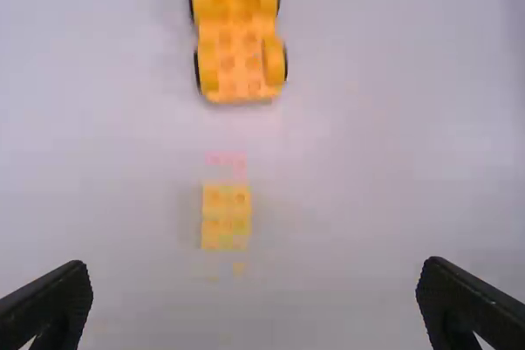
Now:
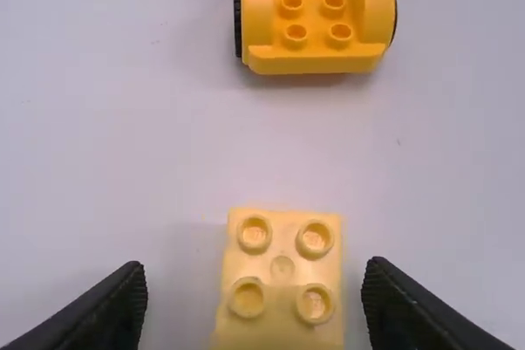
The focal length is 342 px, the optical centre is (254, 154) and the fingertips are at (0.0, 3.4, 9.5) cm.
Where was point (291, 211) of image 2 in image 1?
[230, 188]
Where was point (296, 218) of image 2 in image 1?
[232, 192]
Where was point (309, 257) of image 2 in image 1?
[237, 207]
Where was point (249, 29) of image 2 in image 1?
[205, 83]
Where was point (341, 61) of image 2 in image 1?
[256, 96]
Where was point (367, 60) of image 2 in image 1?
[270, 97]
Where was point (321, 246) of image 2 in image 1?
[242, 202]
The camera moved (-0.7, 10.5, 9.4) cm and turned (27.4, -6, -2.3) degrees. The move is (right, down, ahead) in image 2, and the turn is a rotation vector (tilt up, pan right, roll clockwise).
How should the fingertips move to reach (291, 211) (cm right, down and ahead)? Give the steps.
Match in image 1: (230, 188)
Lens distortion: small
Corrected for the turn = (230, 188) rotated by (-27.4, 6, 2.3) degrees = (260, 376)
Shift in y = 376 - 211 = 165 px
Pixels from centre = 376 - 154 = 222 px
Depth = (focal length * move down - pixels from centre * move ahead) / shift = (342 * 10.5 - 222 * 9.4) / 165 = (3591 - 2086.8) / 165 = 1504.2 / 165 = 9.1 cm
Right of the camera = (x - centre x) * depth / focal length = (291 - 254) * 9.1 / 342 = 1.0 cm
Down from the camera = (y - centre y) * depth / focal length = (211 - 154) * 9.1 / 342 = 1.5 cm
Offset = (right, down, depth) - fingertips = (1.0, 1.5, 9.1) - (0.0, 3.4, 9.5) = (1.0, -1.9, -0.4) cm
Between the fingers? no
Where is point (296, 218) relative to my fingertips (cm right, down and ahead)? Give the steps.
Match in image 1: (232, 192)
Lens distortion: small
Corrected for the turn = (232, 192) rotated by (-27.4, 6, 2.3) degrees = (262, 382)
Shift in y = 382 - 218 = 164 px
Pixels from centre = 382 - 154 = 228 px
Depth = (focal length * move down - pixels from centre * move ahead) / shift = (342 * 10.5 - 228 * 9.4) / 164 = (3591 - 2143.2) / 164 = 1447.8 / 164 = 8.8 cm
Right of the camera = (x - centre x) * depth / focal length = (296 - 254) * 8.8 / 342 = 1.1 cm
Down from the camera = (y - centre y) * depth / focal length = (218 - 154) * 8.8 / 342 = 1.6 cm
Offset = (right, down, depth) - fingertips = (1.1, 1.6, 8.8) - (0.0, 3.4, 9.5) = (1.1, -1.8, -0.7) cm
Between the fingers? no
